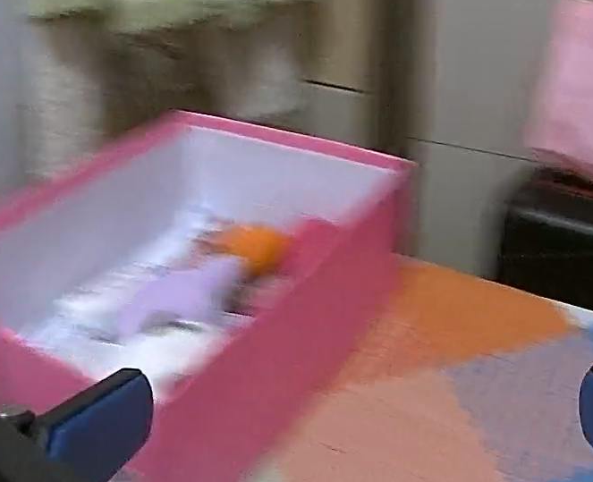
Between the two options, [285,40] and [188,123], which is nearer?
[188,123]

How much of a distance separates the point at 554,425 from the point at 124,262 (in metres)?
0.348

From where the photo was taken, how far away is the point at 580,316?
48.2 centimetres

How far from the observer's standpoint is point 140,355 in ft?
1.023

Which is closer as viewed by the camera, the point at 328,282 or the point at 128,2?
the point at 328,282

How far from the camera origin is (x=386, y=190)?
43.9 cm

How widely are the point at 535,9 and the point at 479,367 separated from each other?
755mm

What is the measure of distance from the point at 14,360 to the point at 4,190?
1.445 meters

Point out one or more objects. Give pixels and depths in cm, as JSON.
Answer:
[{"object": "box", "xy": [267, 364], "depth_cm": 34.1}]

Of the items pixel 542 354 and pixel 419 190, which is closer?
pixel 542 354

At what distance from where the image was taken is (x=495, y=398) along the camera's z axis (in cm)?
41.0

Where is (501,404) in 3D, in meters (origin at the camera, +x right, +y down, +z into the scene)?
(0.130, 0.106, 0.406)

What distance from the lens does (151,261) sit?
551 mm

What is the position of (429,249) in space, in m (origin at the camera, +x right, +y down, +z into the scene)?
(0.259, 0.018, 1.286)

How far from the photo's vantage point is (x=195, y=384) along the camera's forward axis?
0.284 metres

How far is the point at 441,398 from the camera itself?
0.414 meters

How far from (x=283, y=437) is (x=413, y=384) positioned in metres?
0.097

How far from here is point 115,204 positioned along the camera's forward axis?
0.503m
